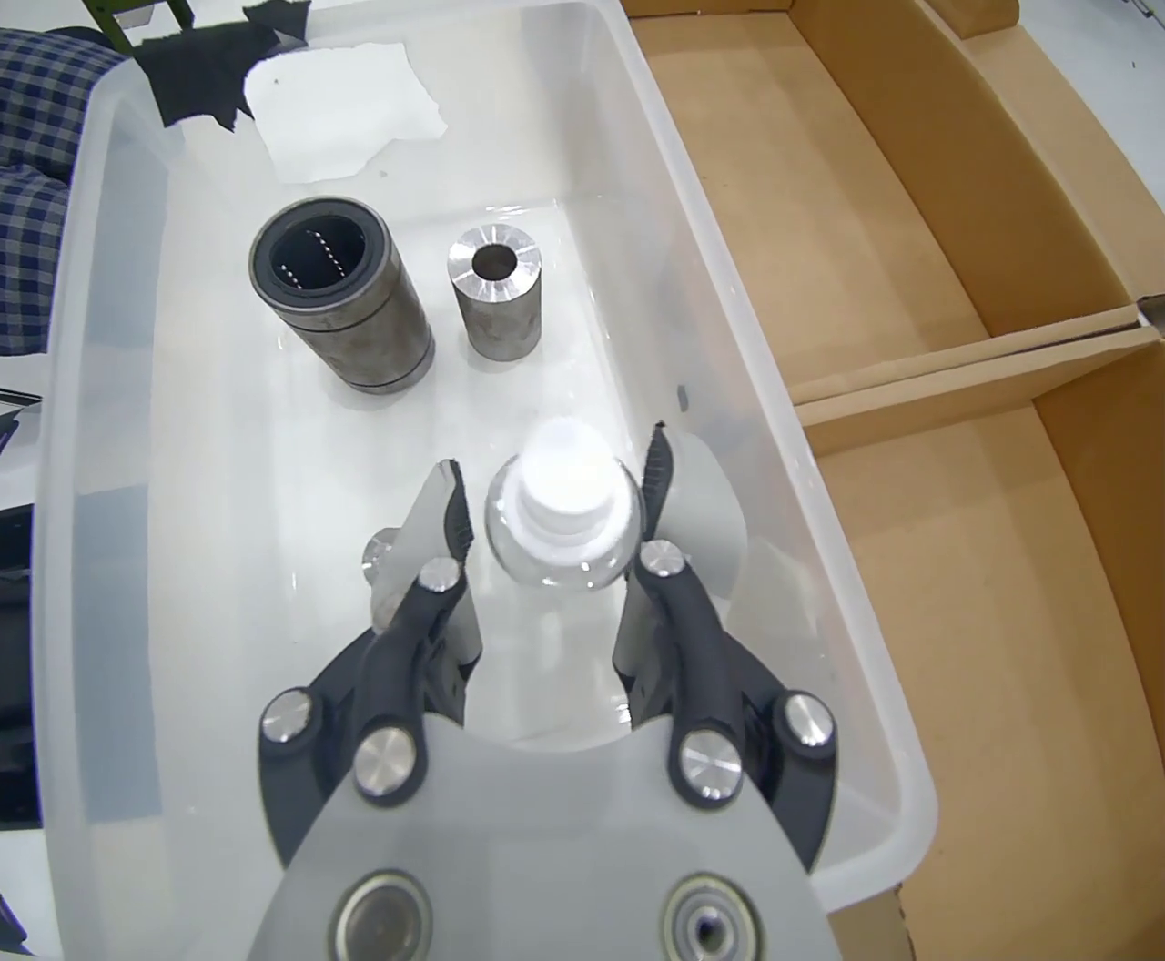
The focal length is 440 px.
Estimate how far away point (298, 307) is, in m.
0.147
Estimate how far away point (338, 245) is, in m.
0.173
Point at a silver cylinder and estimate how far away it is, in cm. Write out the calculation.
Location: (325, 261)
Endpoints: (303, 339), (396, 248)
Size in pixels = √((396 - 303)² + (339 - 248)²) = 130 px
Physical size ≈ 4.9 cm
Distance = focal length · physical size / size in pixels = 440 · 4.9 / 130 = 16.6 cm
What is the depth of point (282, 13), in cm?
14.0
